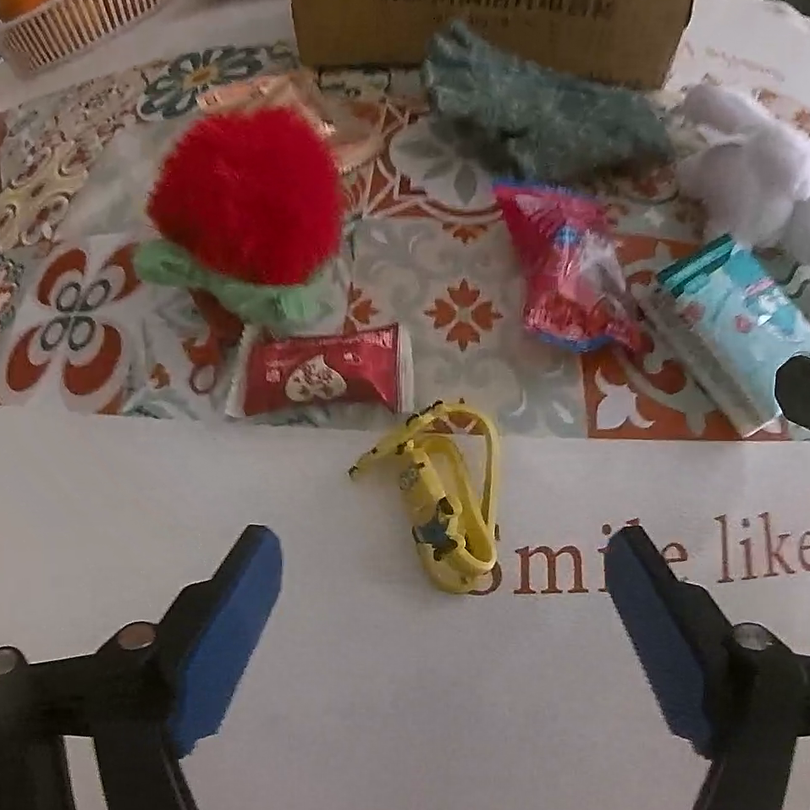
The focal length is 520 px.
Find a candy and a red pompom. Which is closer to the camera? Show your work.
Candy: pixel (366, 366), depth ~ 17.4 cm
Red pompom: pixel (249, 186), depth ~ 14.9 cm
Compare the depths: 14.9 < 17.4
Closer to the camera: red pompom
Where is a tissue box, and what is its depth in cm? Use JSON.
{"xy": [724, 320], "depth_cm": 17.2}
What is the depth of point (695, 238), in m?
0.223
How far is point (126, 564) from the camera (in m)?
0.159
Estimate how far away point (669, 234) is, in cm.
22.4
